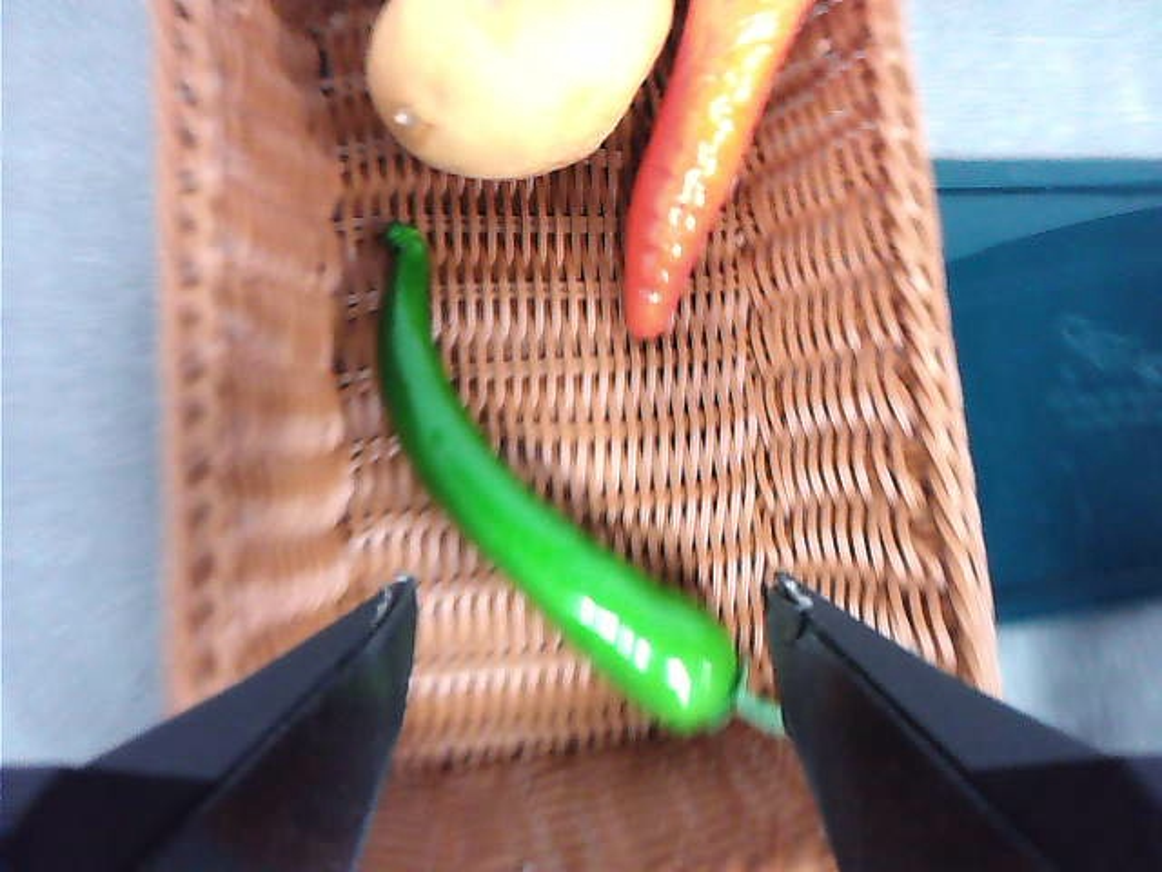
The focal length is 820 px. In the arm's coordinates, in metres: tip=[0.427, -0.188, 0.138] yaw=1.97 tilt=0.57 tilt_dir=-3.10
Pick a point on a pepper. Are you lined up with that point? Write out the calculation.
Pepper: pixel (529, 547)
Where the gripper would land: (523, 596)
Gap right in the image ≈ 0.001 m
Gap up in the image ≈ 0.013 m
Image right, in the arm's axes = (cos(yaw), sin(yaw)) = (cos(1.97), sin(1.97)) = (-0.389, 0.921)
Image up, in the arm's axes = (-sin(yaw), cos(yaw)) = (-0.921, -0.389)
Move = gap right × image right + gap up × image up = 0.001 × (-0.389, 0.921) + 0.013 × (-0.921, -0.389) = (-0.012, -0.004) m
Goal = tip + move = (0.427, -0.188) + (-0.012, -0.004) = (0.415, -0.192) m
Length of the move = √((-0.012)² + (-0.004)²) = 0.013 m
Lined up (within 0.02 m)? 0.013 < 0.02, so yes
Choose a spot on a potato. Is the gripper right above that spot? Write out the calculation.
Potato: pixel (512, 77)
Where the gripper would land: (523, 596)
Gap right in the image ≈ -0.008 m
Gap up in the image ≈ 0.126 m
Image right, in the arm's axes = (cos(yaw), sin(yaw)) = (cos(1.97), sin(1.97)) = (-0.389, 0.921)
Image up, in the arm's axes = (-sin(yaw), cos(yaw)) = (-0.921, -0.389)
Move = gap right × image right + gap up × image up = -0.008 × (-0.389, 0.921) + 0.126 × (-0.921, -0.389) = (-0.113, -0.056) m
Goal = tip + move = (0.427, -0.188) + (-0.113, -0.056) = (0.314, -0.244) m
Length of the move = √((-0.113)² + (-0.056)²) = 0.126 m
Lined up (within 0.02 m)? 0.126 ≥ 0.02, so no
